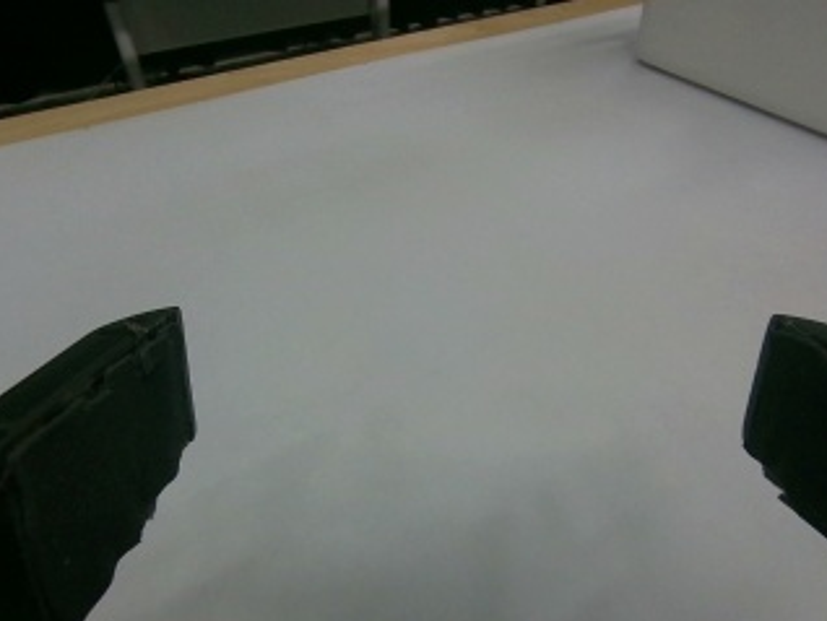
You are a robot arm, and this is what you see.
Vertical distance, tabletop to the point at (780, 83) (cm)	2
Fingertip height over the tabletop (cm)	8
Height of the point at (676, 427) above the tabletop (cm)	0
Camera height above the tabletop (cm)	16
